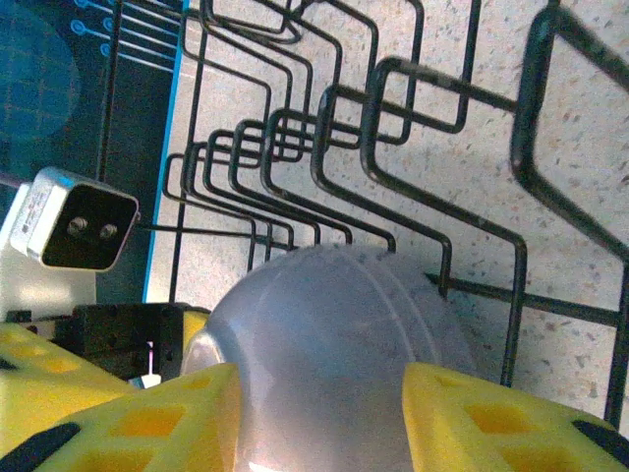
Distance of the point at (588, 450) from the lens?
55 mm.
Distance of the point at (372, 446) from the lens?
93 mm.
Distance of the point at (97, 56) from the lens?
567 mm.
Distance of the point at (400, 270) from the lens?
129 mm.
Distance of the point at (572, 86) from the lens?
120 mm.
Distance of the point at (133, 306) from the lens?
222 mm.
